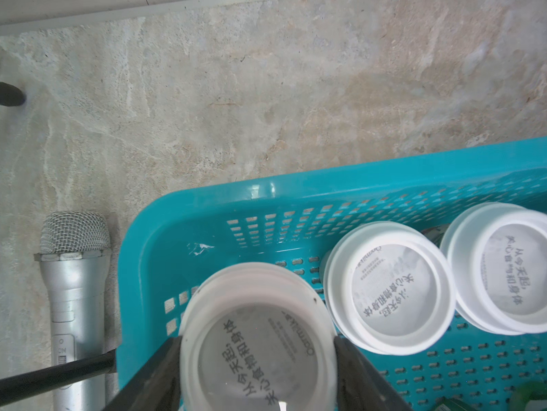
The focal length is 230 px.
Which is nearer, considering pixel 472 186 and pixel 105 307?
pixel 472 186

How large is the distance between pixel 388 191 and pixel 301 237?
0.083 metres

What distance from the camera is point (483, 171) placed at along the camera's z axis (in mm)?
117

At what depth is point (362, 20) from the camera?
9.17 inches

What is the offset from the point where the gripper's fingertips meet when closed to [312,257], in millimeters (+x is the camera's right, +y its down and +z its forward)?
(39, -10, 110)

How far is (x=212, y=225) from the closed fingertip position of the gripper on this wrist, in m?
0.060

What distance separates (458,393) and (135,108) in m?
0.374

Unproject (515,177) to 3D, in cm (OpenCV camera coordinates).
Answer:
(12.4, -1.3, 12.6)

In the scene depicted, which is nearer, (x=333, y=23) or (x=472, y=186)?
(x=472, y=186)

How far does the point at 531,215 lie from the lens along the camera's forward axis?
0.441 ft

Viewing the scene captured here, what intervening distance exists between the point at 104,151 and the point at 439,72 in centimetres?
32.4

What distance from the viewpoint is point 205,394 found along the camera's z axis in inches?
2.93

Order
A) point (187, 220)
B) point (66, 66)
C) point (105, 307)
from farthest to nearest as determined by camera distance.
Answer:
1. point (66, 66)
2. point (105, 307)
3. point (187, 220)

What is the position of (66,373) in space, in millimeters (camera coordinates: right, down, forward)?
(-136, 103, 139)

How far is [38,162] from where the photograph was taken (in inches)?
8.00

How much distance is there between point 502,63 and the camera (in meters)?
0.234

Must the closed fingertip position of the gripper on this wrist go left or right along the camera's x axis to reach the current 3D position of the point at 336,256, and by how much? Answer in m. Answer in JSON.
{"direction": "right", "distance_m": 0.043}

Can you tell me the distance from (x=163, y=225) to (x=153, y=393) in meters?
0.062

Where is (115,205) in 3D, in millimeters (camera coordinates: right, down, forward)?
(-146, 0, 203)

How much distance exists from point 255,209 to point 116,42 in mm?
234

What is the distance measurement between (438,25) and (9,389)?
0.414 metres

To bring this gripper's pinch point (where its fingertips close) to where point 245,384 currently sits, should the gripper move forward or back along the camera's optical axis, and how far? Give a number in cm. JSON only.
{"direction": "back", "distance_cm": 1.7}

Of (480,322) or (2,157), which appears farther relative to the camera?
(2,157)

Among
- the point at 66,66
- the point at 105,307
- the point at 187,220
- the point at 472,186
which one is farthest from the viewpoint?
the point at 66,66

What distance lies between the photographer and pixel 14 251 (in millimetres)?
194

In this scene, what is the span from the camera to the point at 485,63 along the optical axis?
23.3 cm

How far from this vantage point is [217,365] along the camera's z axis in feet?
0.250
